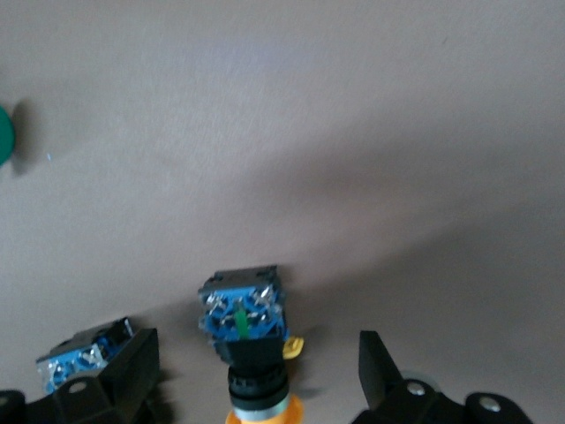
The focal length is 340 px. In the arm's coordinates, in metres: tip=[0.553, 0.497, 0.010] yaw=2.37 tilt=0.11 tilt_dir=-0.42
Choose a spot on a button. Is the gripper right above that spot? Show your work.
Button: pixel (245, 340)
Going straight down, the gripper lands at: (262, 337)
Offset right in the image ≈ -0.005 m
Offset up in the image ≈ 0.006 m
Image right, in the arm's axes = (cos(yaw), sin(yaw)) = (cos(2.37), sin(2.37)) = (-0.717, 0.697)
Image up, in the arm's axes = (-sin(yaw), cos(yaw)) = (-0.697, -0.717)
Move = offset right × image right + offset up × image up = -0.005 × (-0.717, 0.697) + 0.006 × (-0.697, -0.717) = (-0.001, -0.008) m
Goal = tip + move = (0.553, 0.497) + (-0.001, -0.008) = (0.552, 0.489) m
Distance to move = √((-0.001)² + (-0.008)²) = 0.008 m
Lined up (within 0.02 m)? 0.008 < 0.02, so yes
